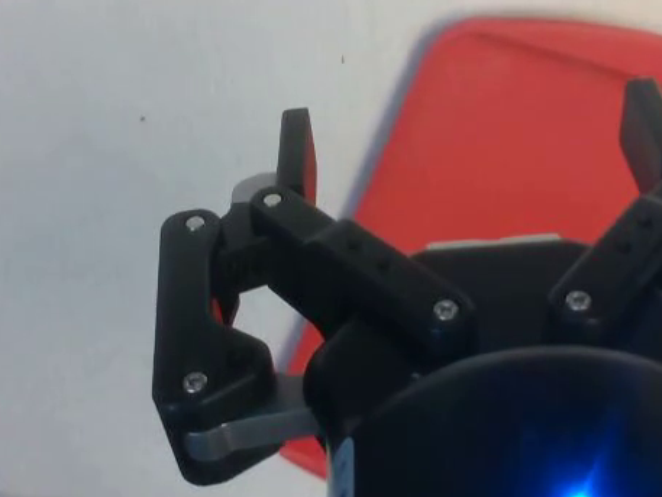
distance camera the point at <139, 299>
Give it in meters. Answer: I'd estimate 0.567 m.
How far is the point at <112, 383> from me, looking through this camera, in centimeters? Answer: Its depth is about 61.4 cm.
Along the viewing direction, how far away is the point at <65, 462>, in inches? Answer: The point at <65, 462> sits about 26.2 in away.
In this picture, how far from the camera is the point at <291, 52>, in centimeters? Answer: 46.7 cm.
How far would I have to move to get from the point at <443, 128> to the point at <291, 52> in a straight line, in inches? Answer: 3.8 in or so.
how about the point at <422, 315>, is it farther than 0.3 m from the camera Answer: nope
